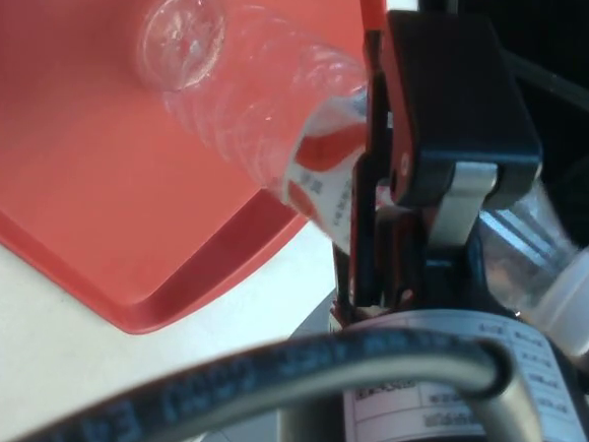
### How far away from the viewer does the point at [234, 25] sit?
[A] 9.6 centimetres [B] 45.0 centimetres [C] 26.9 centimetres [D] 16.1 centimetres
C

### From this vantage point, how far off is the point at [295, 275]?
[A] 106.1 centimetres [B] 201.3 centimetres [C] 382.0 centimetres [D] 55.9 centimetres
D

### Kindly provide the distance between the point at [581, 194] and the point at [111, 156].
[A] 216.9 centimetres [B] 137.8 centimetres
B

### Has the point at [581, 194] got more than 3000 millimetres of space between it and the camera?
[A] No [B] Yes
A

